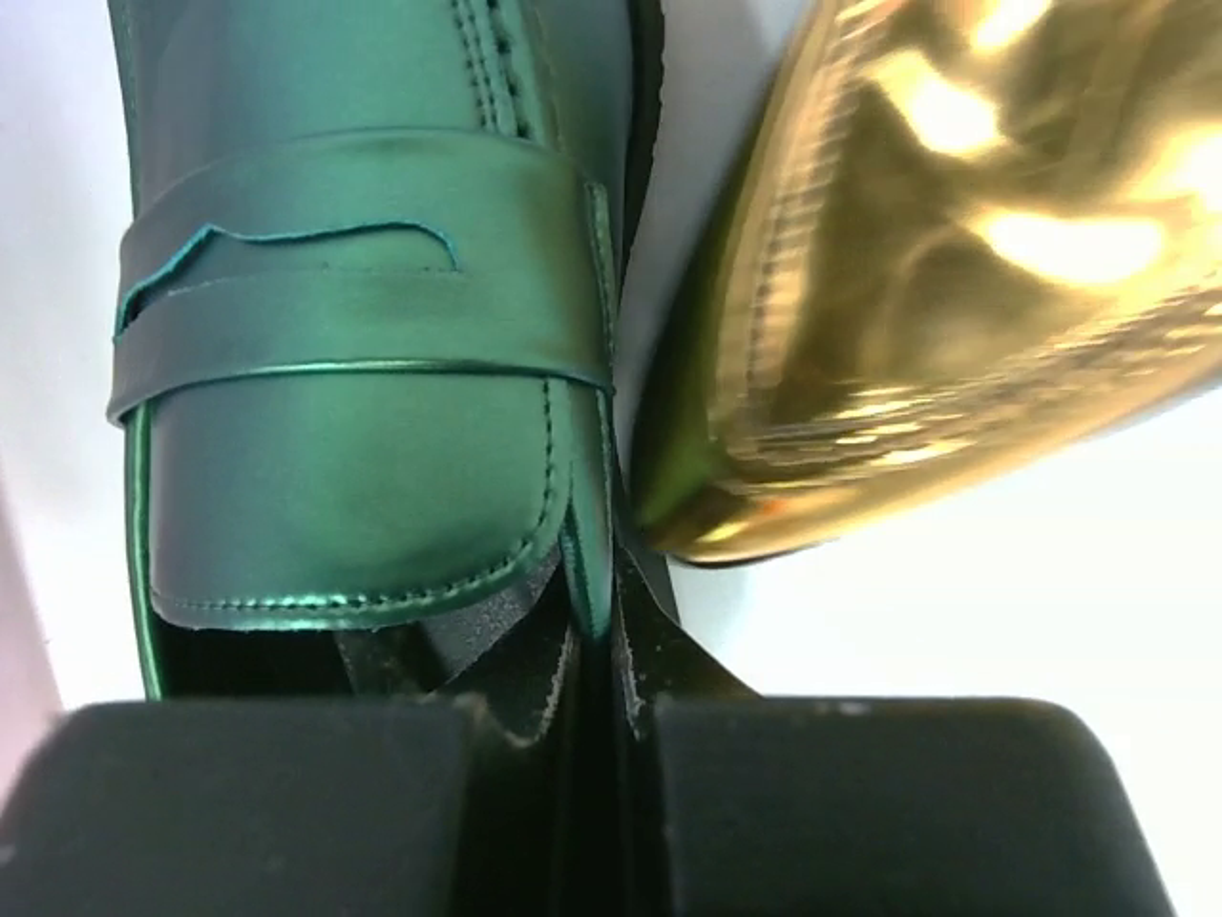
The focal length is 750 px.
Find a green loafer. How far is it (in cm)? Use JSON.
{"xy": [375, 237], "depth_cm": 9.6}
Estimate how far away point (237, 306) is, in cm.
9.5
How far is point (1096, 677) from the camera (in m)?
0.15
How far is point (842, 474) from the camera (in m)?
0.12
